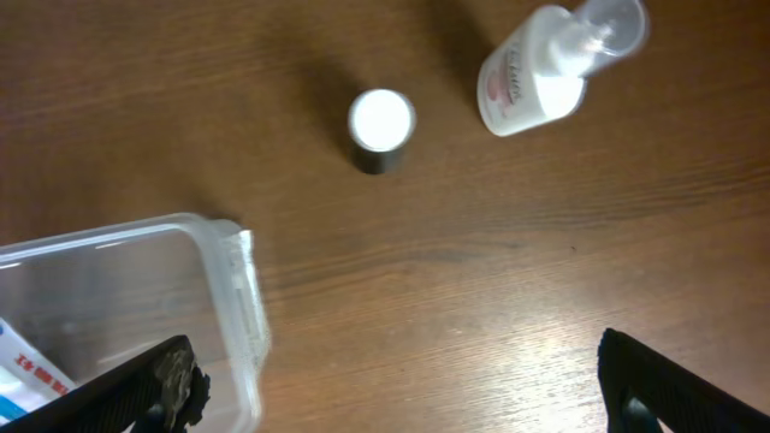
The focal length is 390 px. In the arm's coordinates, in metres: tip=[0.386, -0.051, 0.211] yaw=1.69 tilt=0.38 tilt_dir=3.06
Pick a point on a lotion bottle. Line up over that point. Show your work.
Lotion bottle: at (566, 43)
Where the gripper would land: (360, 244)
Gap right in the picture ≈ 0.100 m
Gap up in the picture ≈ 0.117 m
Picture right, in the arm's axes = (cos(yaw), sin(yaw)) = (cos(1.69), sin(1.69)) = (-0.119, 0.993)
Picture up, in the arm's axes = (-sin(yaw), cos(yaw)) = (-0.993, -0.119)
Move = gap right * picture right + gap up * picture up = 0.100 * (-0.119, 0.993) + 0.117 * (-0.993, -0.119) = (-0.128, 0.085) m
New position = tip + move = (0.386, -0.051) + (-0.128, 0.085) = (0.258, 0.034) m
Length of the move = sqrt((-0.128)^2 + 0.085^2) = 0.154 m
Already lined up (within 0.02 m)? 0.154 >= 0.02, so no
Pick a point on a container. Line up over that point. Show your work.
Container: at (122, 286)
Where the gripper would land: (360, 244)
Gap right in the picture ≈ -0.185 m
Gap up in the picture ≈ -0.034 m
Picture right, in the arm's axes = (cos(yaw), sin(yaw)) = (cos(1.69), sin(1.69)) = (-0.119, 0.993)
Picture up, in the arm's axes = (-sin(yaw), cos(yaw)) = (-0.993, -0.119)
Move = gap right * picture right + gap up * picture up = -0.185 * (-0.119, 0.993) + (-0.034) * (-0.993, -0.119) = (0.056, -0.180) m
New position = tip + move = (0.386, -0.051) + (0.056, -0.180) = (0.442, -0.231) m
Length of the move = sqrt(0.056^2 + (-0.180)^2) = 0.189 m
Already lined up (within 0.02 m)? 0.189 >= 0.02, so no
